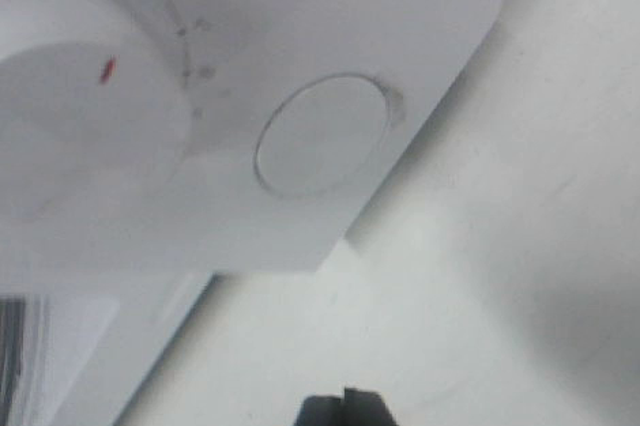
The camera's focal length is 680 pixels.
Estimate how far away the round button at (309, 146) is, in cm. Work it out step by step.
True size ≈ 3.3 cm
Endpoints: (266, 185), (377, 87)
Size in pixels = √((377 - 266)² + (185 - 87)²) = 148 px
Distance = focal length · true size / size in pixels = 680 · 3.3 / 148 = 15.2 cm
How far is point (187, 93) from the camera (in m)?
0.13
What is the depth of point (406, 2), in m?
0.14
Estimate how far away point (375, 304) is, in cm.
20.3
